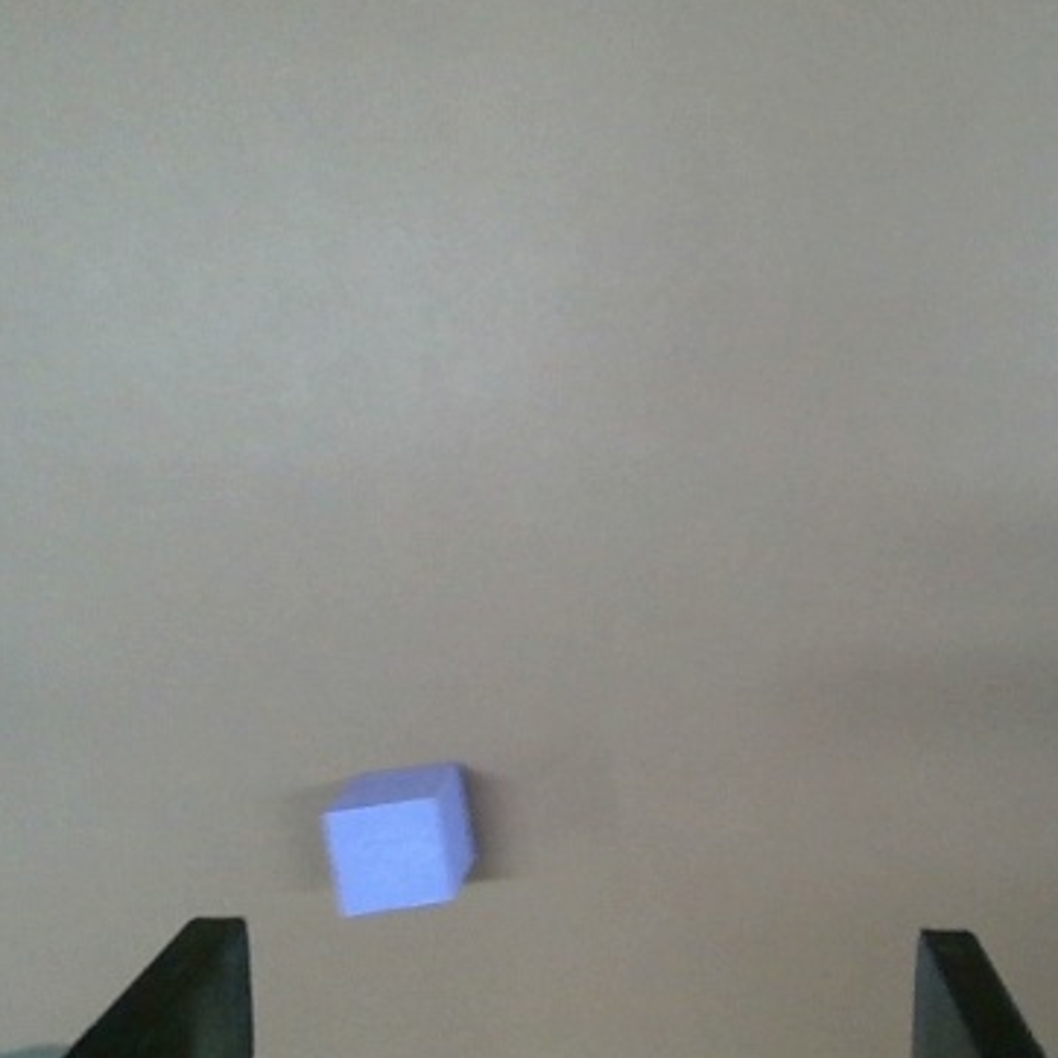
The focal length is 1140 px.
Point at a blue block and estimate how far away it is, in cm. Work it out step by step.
Position in the image: (401, 851)
Endpoints: (330, 849), (468, 829)
Size in pixels = √((468 - 330)² + (849 - 829)²) = 139 px
Physical size ≈ 7.4 cm
Distance = focal length × physical size / size in pixels = 1140 × 7.4 / 139 = 60.7 cm
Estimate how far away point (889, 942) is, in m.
0.66
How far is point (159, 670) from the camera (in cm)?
65.0
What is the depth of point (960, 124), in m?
0.59
